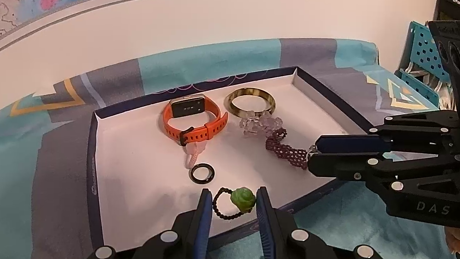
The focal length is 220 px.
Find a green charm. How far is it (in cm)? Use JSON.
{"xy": [243, 197], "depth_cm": 12.3}
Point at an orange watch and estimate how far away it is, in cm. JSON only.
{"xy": [186, 105], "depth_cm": 25.6}
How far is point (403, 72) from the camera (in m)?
0.669
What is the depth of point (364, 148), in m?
0.144
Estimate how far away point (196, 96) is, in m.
0.257
